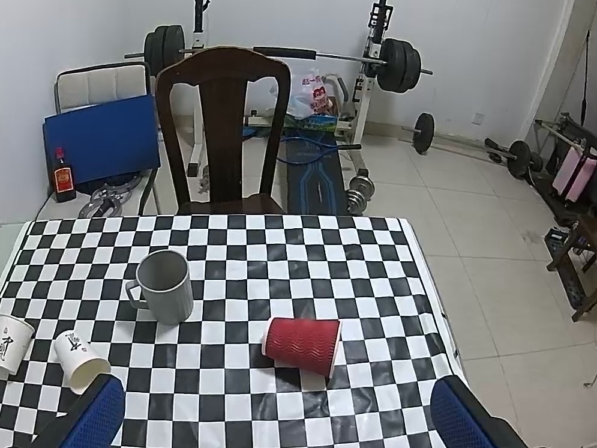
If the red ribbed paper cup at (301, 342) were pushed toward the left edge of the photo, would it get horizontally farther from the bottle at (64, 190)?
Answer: No
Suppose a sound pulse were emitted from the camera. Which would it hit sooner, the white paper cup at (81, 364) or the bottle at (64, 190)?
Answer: The white paper cup
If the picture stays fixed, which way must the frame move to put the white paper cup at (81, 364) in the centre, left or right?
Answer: Left
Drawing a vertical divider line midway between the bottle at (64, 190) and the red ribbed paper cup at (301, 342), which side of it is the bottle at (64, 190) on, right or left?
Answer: Left
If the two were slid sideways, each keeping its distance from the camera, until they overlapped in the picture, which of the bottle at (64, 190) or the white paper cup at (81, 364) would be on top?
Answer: The white paper cup
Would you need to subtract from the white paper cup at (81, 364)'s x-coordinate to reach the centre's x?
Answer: No
